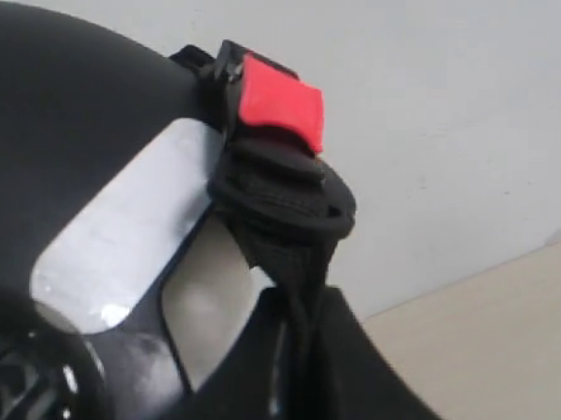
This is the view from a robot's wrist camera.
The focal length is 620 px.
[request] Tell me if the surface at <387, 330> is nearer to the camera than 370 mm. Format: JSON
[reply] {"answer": false}
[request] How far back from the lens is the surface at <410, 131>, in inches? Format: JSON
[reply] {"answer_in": 22.2}
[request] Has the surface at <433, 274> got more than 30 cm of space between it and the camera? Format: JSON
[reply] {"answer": true}
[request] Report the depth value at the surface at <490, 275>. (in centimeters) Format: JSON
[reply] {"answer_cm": 63.2}
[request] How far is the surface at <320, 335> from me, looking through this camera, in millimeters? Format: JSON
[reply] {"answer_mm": 98}
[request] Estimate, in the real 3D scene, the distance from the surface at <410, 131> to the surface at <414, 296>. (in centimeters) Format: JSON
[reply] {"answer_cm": 19.8}
